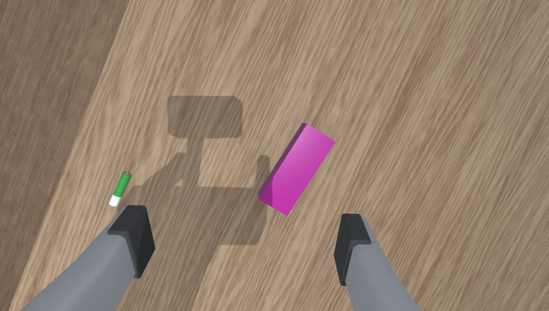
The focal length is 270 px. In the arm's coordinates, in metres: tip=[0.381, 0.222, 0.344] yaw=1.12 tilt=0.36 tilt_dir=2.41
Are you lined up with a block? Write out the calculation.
Block: at (295, 168)
Spot straight below the gripper: (244, 152)
Offset right in the picture ≈ 0.063 m
Offset up in the picture ≈ -0.014 m
Picture right, in the arm's axes = (cos(yaw), sin(yaw)) = (cos(1.12), sin(1.12)) = (0.436, 0.900)
Picture up, in the arm's axes = (-sin(yaw), cos(yaw)) = (-0.900, 0.436)
Move = offset right × picture right + offset up × picture up = 0.063 × (0.436, 0.900) + (-0.014) × (-0.900, 0.436) = (0.040, 0.051) m
New position = tip + move = (0.381, 0.222) + (0.040, 0.051) = (0.421, 0.273) m
Length of the move = √(0.040² + 0.051²) = 0.065 m
Lined up (within 0.02 m)? 0.065 ≥ 0.02, so no
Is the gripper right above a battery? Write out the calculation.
Battery: at (120, 188)
Spot straight below the gripper: (244, 152)
Offset right in the picture ≈ -0.153 m
Offset up in the picture ≈ -0.047 m
Picture right, in the arm's axes = (cos(yaw), sin(yaw)) = (cos(1.12), sin(1.12)) = (0.436, 0.900)
Picture up, in the arm's axes = (-sin(yaw), cos(yaw)) = (-0.900, 0.436)
Move = offset right × picture right + offset up × picture up = -0.153 × (0.436, 0.900) + (-0.047) × (-0.900, 0.436) = (-0.024, -0.158) m
New position = tip + move = (0.381, 0.222) + (-0.024, -0.158) = (0.357, 0.064) m
Length of the move = √((-0.024)² + (-0.158)²) = 0.160 m
Lined up (within 0.02 m)? 0.160 ≥ 0.02, so no
